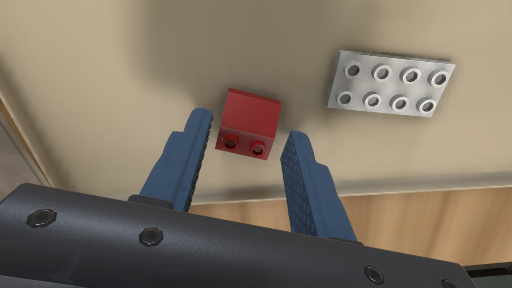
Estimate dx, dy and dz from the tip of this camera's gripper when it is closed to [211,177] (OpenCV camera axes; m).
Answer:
(-0.027, 0.028, 0.042)

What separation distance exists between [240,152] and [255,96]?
34 mm

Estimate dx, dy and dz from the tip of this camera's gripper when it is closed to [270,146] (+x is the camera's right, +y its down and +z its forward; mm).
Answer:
(13, 6, 7)

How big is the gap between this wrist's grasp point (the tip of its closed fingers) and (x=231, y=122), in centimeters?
1.2

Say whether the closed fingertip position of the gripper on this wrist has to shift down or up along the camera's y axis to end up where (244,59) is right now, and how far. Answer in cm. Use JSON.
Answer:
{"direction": "up", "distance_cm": 4.2}

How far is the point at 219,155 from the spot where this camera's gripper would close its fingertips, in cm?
4.0

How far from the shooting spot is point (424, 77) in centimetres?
15.2

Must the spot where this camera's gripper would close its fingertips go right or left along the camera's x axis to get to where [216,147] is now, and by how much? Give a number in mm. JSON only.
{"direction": "left", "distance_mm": 19}

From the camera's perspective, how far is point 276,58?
6.01 inches

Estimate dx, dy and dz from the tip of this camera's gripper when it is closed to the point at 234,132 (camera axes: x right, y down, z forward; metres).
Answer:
(-0.008, -0.002, 0.002)

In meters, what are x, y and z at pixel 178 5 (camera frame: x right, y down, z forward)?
(-0.039, -0.070, 0.139)

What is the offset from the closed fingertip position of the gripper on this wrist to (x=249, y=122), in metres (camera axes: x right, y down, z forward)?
(0.001, -0.007, 0.003)

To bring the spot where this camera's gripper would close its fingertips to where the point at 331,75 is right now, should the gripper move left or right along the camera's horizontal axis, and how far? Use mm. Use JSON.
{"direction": "right", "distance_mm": 47}

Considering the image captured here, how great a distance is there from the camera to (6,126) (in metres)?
1.135

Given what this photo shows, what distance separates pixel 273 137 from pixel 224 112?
0.101 feet

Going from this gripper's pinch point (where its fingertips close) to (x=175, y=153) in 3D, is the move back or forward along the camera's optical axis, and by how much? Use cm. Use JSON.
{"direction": "back", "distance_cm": 4.9}

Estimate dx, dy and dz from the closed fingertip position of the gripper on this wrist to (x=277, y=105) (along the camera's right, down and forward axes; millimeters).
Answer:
(17, -18, 6)

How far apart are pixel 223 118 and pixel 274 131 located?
30 mm

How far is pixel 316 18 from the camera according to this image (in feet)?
0.467

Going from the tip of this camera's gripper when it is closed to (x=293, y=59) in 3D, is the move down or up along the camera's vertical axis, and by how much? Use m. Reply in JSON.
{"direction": "up", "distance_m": 0.042}
